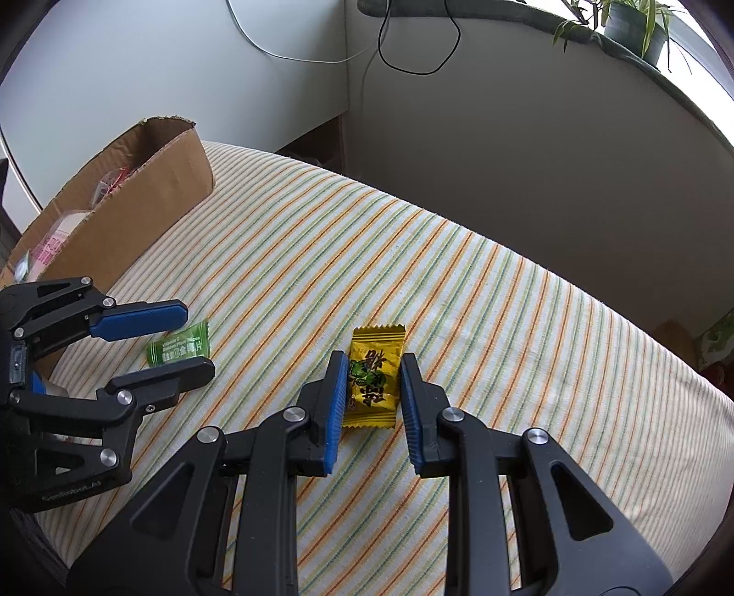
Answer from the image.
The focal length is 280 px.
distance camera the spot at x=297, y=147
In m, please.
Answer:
approx. 0.616 m
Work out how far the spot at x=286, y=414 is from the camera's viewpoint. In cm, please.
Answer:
approx. 7.6 cm
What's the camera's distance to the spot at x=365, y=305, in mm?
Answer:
approx. 143 mm
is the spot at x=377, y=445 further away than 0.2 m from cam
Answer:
no
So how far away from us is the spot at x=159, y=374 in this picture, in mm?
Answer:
approx. 92 mm
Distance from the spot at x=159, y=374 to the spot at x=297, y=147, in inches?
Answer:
approx. 25.8 in
